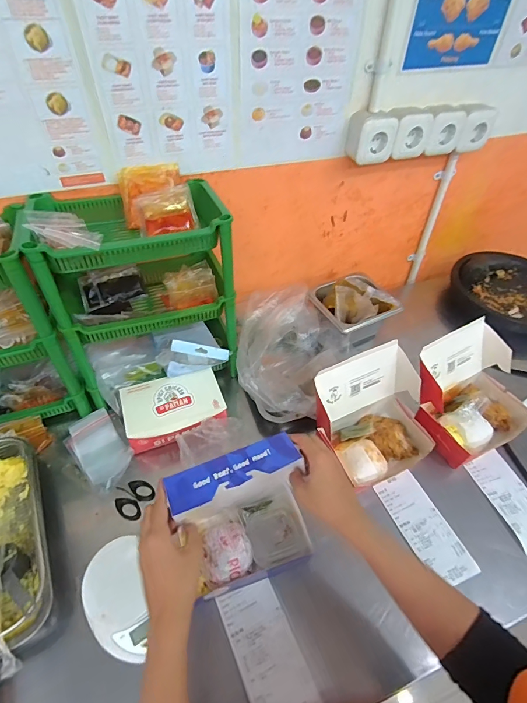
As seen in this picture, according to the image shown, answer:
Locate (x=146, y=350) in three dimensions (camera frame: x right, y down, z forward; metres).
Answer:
(-0.245, -0.002, 0.775)

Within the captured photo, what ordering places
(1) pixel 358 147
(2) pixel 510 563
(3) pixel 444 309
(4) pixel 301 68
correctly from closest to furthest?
(2) pixel 510 563 < (4) pixel 301 68 < (1) pixel 358 147 < (3) pixel 444 309

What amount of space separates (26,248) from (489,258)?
1.08 m

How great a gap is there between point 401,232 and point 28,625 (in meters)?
1.08

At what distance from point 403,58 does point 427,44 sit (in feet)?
0.17

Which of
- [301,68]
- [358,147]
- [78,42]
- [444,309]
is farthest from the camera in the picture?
[444,309]

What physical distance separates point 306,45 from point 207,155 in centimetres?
23.7

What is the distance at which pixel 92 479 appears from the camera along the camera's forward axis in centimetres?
63.0

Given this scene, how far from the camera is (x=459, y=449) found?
650 millimetres

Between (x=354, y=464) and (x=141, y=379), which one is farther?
(x=141, y=379)

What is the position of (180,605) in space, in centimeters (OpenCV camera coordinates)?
(-8.6, 26.2, 38.3)

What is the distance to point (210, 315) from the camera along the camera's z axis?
693mm

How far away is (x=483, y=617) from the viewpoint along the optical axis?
0.39 meters

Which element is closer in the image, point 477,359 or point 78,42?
point 78,42

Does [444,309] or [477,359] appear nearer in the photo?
[477,359]

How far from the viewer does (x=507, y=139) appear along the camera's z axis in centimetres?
92.2

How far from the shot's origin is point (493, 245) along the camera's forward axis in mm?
1126

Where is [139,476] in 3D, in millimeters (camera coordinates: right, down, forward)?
(-226, 228, 678)

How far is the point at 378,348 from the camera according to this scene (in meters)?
0.65

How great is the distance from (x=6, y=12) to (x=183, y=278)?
39.9cm

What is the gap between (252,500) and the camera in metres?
0.61

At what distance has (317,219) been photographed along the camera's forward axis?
2.823 ft

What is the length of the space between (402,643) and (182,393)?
49.8 cm
